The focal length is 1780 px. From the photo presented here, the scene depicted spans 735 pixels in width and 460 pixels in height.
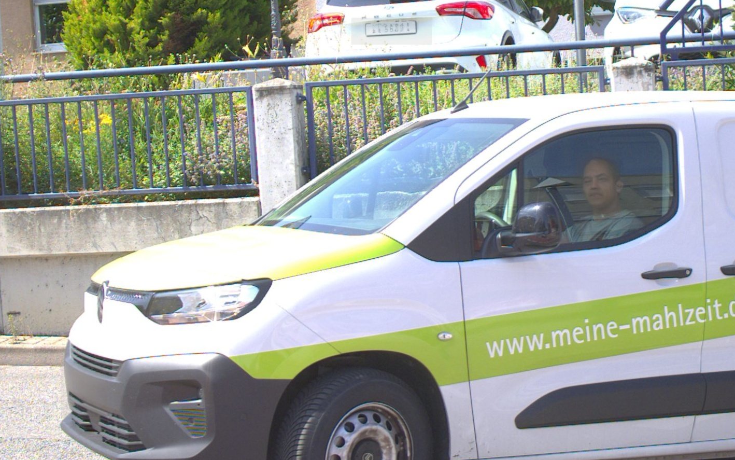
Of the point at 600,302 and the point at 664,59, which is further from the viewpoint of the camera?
the point at 664,59

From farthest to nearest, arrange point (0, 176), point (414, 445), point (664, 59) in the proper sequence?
point (664, 59)
point (0, 176)
point (414, 445)

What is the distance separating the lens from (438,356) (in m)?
7.03

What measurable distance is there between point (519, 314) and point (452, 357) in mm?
329

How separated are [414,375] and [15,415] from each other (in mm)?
4136

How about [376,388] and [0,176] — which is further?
[0,176]

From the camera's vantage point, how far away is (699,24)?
12.3 meters

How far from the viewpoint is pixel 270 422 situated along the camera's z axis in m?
6.84

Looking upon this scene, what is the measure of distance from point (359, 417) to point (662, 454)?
1366 millimetres

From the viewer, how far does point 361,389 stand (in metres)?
7.26

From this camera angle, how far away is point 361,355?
22.6 feet

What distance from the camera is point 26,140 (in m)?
13.7

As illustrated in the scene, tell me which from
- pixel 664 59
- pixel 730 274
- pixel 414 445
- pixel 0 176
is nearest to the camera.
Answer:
pixel 414 445

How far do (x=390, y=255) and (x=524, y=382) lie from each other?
0.76 meters

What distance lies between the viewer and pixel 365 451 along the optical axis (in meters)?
6.88

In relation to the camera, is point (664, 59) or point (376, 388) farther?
point (664, 59)

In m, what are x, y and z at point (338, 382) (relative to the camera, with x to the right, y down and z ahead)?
(-0.11, 0.59, 6.90)

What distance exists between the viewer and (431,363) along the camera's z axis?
284 inches

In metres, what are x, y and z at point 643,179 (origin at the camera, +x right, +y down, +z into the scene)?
(1.24, -0.22, 7.96)

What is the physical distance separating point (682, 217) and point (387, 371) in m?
1.54

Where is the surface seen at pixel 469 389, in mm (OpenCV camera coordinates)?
(414, 640, 7212)

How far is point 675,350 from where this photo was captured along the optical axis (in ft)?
24.3

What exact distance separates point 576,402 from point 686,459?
23.4 inches
